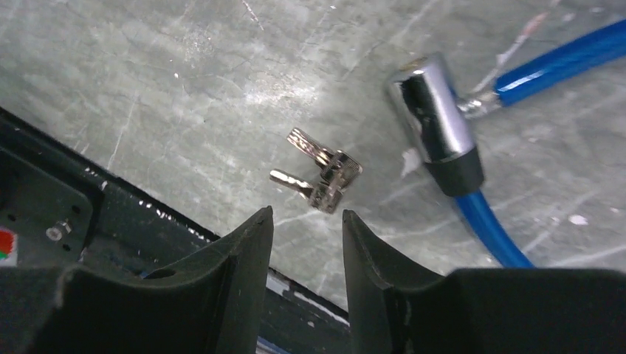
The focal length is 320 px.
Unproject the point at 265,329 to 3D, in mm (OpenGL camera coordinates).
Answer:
(-40, -115, -237)

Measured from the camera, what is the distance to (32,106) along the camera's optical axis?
0.187 meters

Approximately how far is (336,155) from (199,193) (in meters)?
0.088

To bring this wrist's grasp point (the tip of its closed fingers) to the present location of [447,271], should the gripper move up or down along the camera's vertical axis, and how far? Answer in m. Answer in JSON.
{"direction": "down", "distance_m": 0.038}

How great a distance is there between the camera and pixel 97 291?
3.7cm

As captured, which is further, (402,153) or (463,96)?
(402,153)

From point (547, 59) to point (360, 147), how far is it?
8.3cm

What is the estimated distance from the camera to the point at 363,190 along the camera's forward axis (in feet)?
0.566

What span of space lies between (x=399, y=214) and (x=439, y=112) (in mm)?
69

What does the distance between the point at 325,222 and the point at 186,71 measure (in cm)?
10.9

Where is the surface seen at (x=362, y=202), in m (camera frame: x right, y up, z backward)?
(0.024, -0.015, -0.176)

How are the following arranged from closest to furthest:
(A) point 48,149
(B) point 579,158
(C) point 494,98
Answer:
(C) point 494,98 → (B) point 579,158 → (A) point 48,149

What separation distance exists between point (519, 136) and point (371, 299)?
12.4 centimetres

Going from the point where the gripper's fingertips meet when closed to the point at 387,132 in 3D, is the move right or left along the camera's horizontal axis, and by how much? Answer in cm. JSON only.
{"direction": "right", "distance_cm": 3.9}

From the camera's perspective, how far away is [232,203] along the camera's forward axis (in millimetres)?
192

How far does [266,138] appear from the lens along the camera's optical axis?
0.169 m

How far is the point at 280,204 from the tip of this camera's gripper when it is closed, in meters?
0.040

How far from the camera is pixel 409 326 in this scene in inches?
1.90

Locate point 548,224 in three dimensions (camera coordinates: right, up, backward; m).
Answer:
(0.118, -0.025, -0.162)

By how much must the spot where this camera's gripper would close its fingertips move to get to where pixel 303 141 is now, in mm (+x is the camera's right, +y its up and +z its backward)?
(-2, 36, -16)

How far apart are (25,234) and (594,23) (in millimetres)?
343

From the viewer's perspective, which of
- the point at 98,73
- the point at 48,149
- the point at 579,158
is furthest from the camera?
the point at 48,149

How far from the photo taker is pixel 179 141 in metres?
0.179

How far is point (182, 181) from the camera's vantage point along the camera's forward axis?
0.191 metres

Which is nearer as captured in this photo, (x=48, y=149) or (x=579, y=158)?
(x=579, y=158)

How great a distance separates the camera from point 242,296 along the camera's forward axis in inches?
3.51
